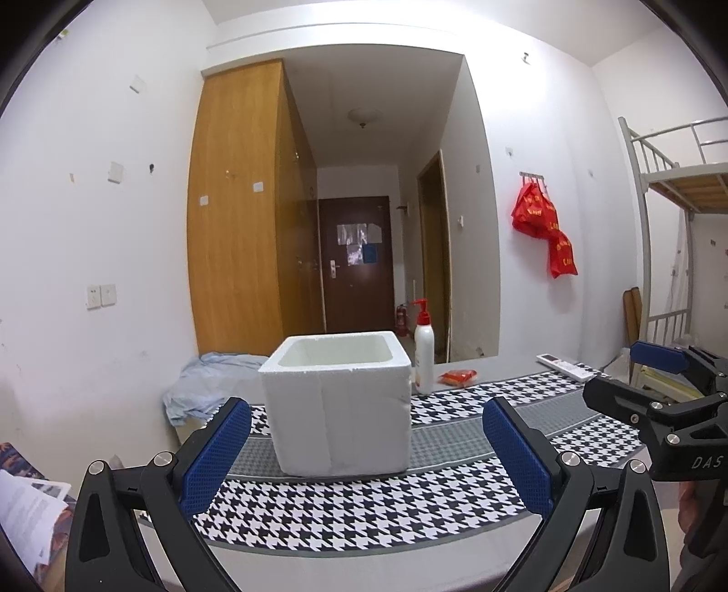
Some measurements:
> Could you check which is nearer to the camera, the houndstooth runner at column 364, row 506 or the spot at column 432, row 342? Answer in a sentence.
Of the houndstooth runner at column 364, row 506 and the spot at column 432, row 342, the camera is closer to the houndstooth runner at column 364, row 506.
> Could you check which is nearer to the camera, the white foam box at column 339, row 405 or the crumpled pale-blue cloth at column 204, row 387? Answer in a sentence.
Of the white foam box at column 339, row 405 and the crumpled pale-blue cloth at column 204, row 387, the camera is closer to the white foam box.
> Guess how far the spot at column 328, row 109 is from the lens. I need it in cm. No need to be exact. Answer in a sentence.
From where the picture was taken, the spot at column 328, row 109 is about 208 centimetres away.
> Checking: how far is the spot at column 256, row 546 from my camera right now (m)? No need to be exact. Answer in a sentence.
The spot at column 256, row 546 is at a depth of 0.21 metres.
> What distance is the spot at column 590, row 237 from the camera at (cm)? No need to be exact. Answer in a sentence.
The spot at column 590, row 237 is at a depth of 147 centimetres.
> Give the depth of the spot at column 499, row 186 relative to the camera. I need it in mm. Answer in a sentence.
Seen from the camera, the spot at column 499, row 186 lies at a depth of 1382 millimetres.
